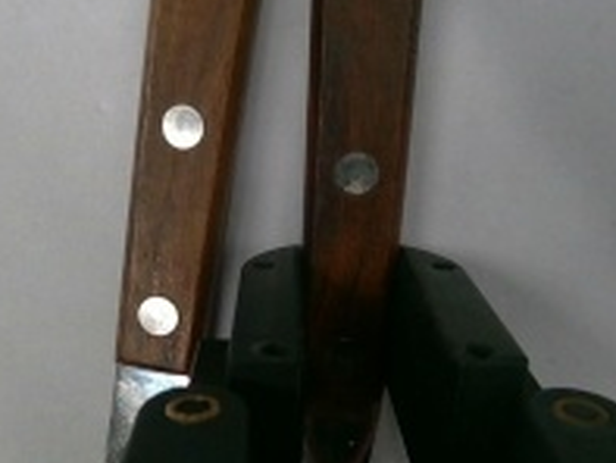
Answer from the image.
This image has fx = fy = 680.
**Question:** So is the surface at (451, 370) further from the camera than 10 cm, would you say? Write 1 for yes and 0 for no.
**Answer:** 0

